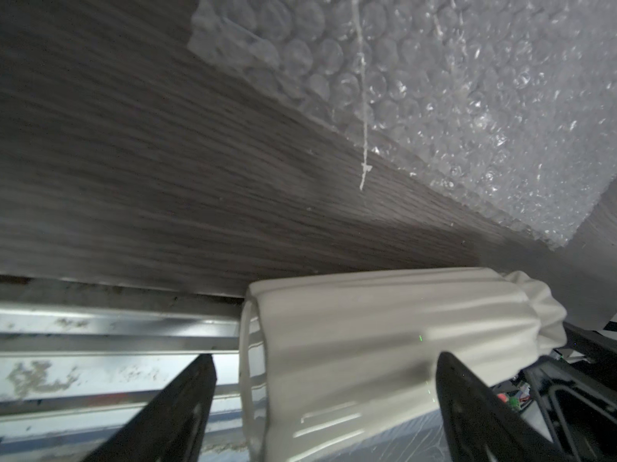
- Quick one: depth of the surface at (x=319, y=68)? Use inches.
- 3.3 in.
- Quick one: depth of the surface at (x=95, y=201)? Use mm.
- 79 mm.
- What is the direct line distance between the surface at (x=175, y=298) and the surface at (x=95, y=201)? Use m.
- 0.044 m.
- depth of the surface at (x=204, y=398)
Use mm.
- 87 mm.
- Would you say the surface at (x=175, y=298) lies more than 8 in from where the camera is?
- No.
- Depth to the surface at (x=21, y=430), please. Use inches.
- 4.0 in.
